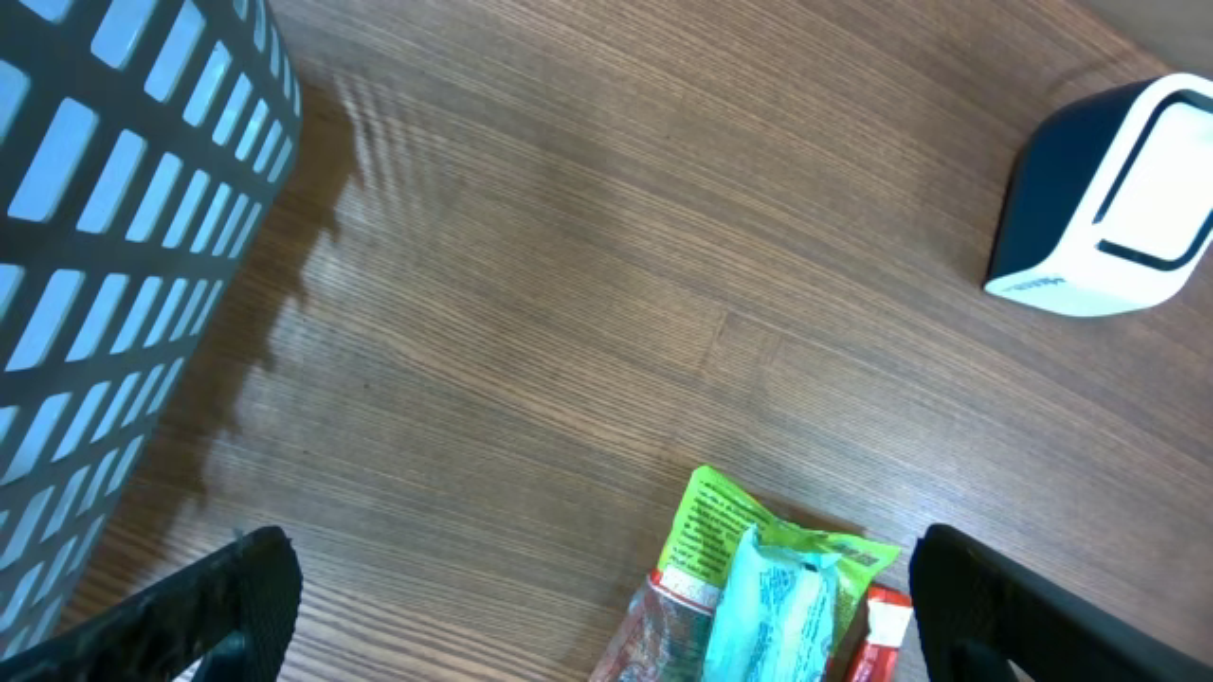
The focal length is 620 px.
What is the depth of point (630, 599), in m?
0.351
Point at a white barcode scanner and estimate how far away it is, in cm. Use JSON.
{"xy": [1105, 228], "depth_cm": 32.3}
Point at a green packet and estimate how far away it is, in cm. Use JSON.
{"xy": [717, 510], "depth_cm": 33.5}
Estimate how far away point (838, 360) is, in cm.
37.1
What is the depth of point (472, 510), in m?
0.332
